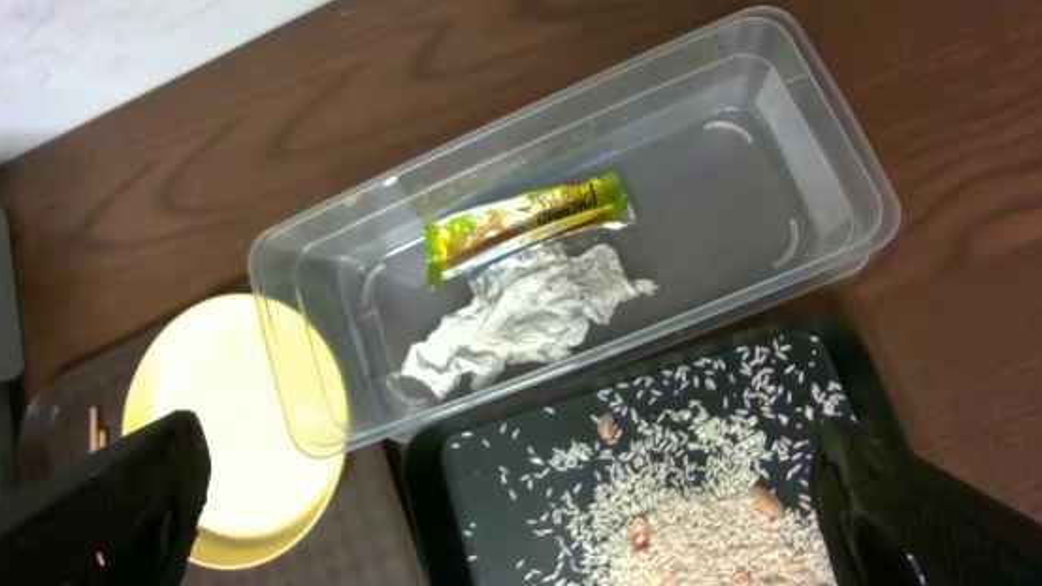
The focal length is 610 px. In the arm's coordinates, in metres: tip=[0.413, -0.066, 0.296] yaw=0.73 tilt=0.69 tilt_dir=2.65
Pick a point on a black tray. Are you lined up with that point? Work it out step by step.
Black tray: at (455, 485)
Where the gripper would land, going straight down: (636, 400)
Offset right in the image: about -0.118 m
Offset up in the image: about -0.055 m
Image right, in the arm's axes = (cos(yaw), sin(yaw)) = (cos(0.73), sin(0.73)) = (0.745, 0.667)
Image up, in the arm's axes = (-sin(yaw), cos(yaw)) = (-0.667, 0.745)
Move = offset right * image right + offset up * image up = -0.118 * (0.745, 0.667) + (-0.055) * (-0.667, 0.745) = (-0.051, -0.120) m
New position = tip + move = (0.413, -0.066) + (-0.051, -0.120) = (0.362, -0.186) m
Distance to move = sqrt((-0.051)^2 + (-0.120)^2) = 0.130 m
Lined up (within 0.02 m)? 0.130 >= 0.02, so no
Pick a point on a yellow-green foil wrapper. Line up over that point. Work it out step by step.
Yellow-green foil wrapper: at (475, 236)
Where the gripper would land, going straight down: (636, 400)
Offset right in the image: about -0.097 m
Offset up in the image: about 0.103 m
Image right, in the arm's axes = (cos(yaw), sin(yaw)) = (cos(0.73), sin(0.73)) = (0.745, 0.667)
Image up, in the arm's axes = (-sin(yaw), cos(yaw)) = (-0.667, 0.745)
Move = offset right * image right + offset up * image up = -0.097 * (0.745, 0.667) + 0.103 * (-0.667, 0.745) = (-0.141, 0.012) m
New position = tip + move = (0.413, -0.066) + (-0.141, 0.012) = (0.272, -0.054) m
Distance to move = sqrt((-0.141)^2 + 0.012^2) = 0.142 m
Lined up before moving (within 0.02 m)? 0.142 >= 0.02, so no
